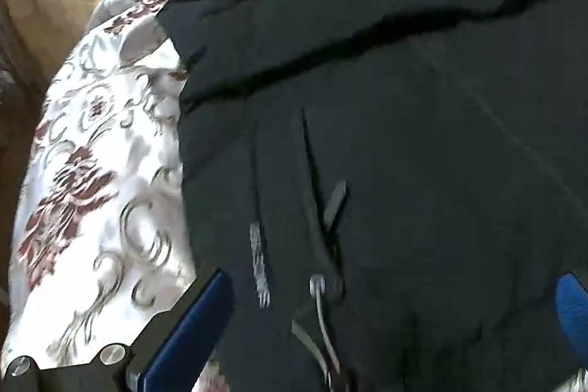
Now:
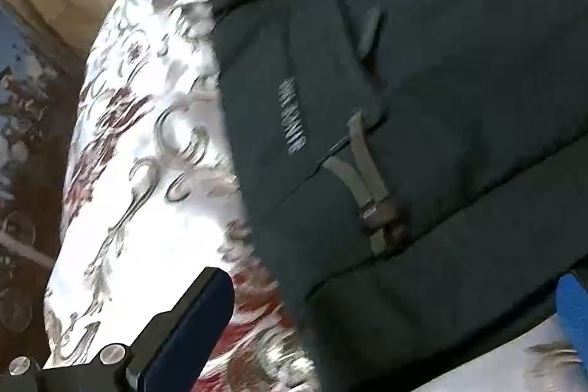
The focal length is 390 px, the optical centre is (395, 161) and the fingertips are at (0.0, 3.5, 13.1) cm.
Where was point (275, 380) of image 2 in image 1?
out of view
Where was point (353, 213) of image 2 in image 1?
[315, 375]
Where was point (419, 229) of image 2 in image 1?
[365, 390]
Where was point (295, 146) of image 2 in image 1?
[263, 299]
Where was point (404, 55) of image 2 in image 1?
[363, 232]
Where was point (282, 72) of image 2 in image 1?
[249, 211]
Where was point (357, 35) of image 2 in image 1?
[322, 200]
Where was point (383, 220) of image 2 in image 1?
[338, 382]
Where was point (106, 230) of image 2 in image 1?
[72, 313]
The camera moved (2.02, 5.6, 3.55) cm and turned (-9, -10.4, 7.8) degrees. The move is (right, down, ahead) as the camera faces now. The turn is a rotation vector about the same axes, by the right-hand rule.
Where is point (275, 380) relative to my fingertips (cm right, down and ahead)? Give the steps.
Same point in image 1: out of view, so can't triangulate
Depth by eye ≈ 13.6 cm
Right of the camera ≈ -4.9 cm
Down from the camera ≈ 9.0 cm
From the fingertips = (right, down, depth) - fingertips = (-4.9, 9.0, 13.6) - (0.0, 3.5, 13.1) = (-4.9, 5.5, 0.5) cm
Would closing now pinch that exact spot? no
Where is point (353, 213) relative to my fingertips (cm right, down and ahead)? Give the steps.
Same point in image 1: (315, 375)
Lens distortion: too large to triangulate
Depth by eye ≈ 13.6 cm
Right of the camera = (x - centre x) × depth / focal length = (353 - 395) × 13.6 / 390 = -1.5 cm
Down from the camera = (y - centre y) × depth / focal length = (213 - 161) × 13.6 / 390 = 1.8 cm
From the fingertips = (right, down, depth) - fingertips = (-1.5, 1.8, 13.6) - (0.0, 3.5, 13.1) = (-1.5, -1.7, 0.5) cm
Would closing now pinch that exact spot? maybe
